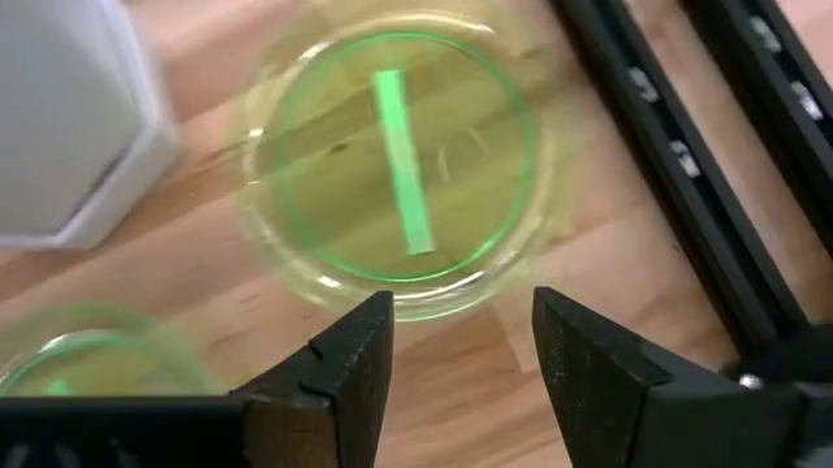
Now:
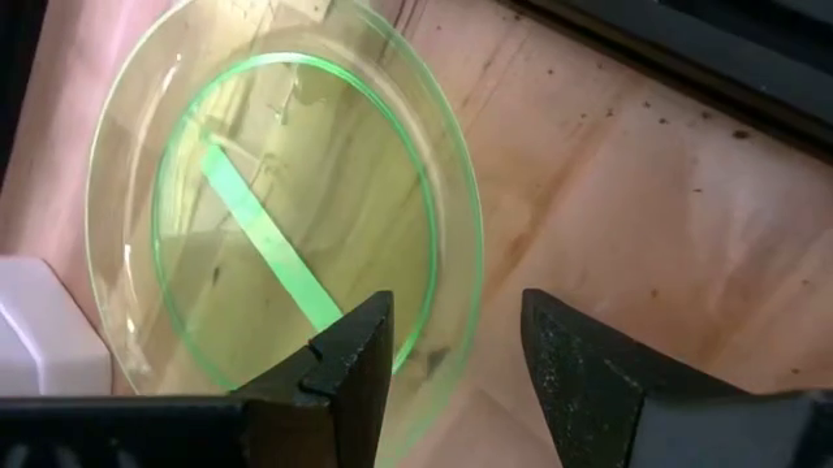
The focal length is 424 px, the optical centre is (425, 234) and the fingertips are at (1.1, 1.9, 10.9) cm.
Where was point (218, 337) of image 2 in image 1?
[311, 189]
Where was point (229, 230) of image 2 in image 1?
[372, 127]
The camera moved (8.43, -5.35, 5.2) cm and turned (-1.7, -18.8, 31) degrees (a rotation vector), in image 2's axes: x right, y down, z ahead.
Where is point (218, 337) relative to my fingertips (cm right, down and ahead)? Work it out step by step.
Same point in image 1: (311, 189)
Lens distortion: small
With the camera's turn undone = (311, 189) rotated by (1.7, 18.8, -31) degrees = (436, 205)
Parallax in x = 436 - 218 = 218 px
Pixels from centre = 436 - 425 = 11 px
Depth = (focal length * move right - pixels from centre * move ahead) / parallax = (424 * 8.43 - 11 * 5.2) / 218 = (3574.32 - 57.2) / 218 = 3517.12 / 218 = 16.1 cm
Right of the camera = (x - centre x) * depth / focal length = (218 - 425) * 16.1 / 424 = -7.9 cm
Down from the camera = (y - centre y) * depth / focal length = (337 - 234) * 16.1 / 424 = 3.9 cm
From the fingertips = (right, down, depth) - fingertips = (-7.9, 3.9, 16.1) - (1.1, 1.9, 10.9) = (-9.0, 2.0, 5.2) cm
If I closed now, would that point be between the fingertips? no
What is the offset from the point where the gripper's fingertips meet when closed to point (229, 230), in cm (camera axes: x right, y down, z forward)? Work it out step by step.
Same point in image 1: (372, 127)
Lens distortion: small
With the camera's turn undone = (372, 127) rotated by (1.7, 18.8, -31) degrees = (454, 121)
Parallax in x = 454 - 229 = 225 px
Pixels from centre = 454 - 425 = 29 px
Depth = (focal length * move right - pixels from centre * move ahead) / parallax = (424 * 8.43 - 29 * 5.2) / 225 = (3574.32 - 150.8) / 225 = 3423.52 / 225 = 15.2 cm
Right of the camera = (x - centre x) * depth / focal length = (229 - 425) * 15.2 / 424 = -7.0 cm
Down from the camera = (y - centre y) * depth / focal length = (230 - 234) * 15.2 / 424 = -0.1 cm
From the fingertips = (right, down, depth) - fingertips = (-7.0, -0.1, 15.2) - (1.1, 1.9, 10.9) = (-8.1, -2.0, 4.3) cm
If I closed now, would that point be between the fingertips? no
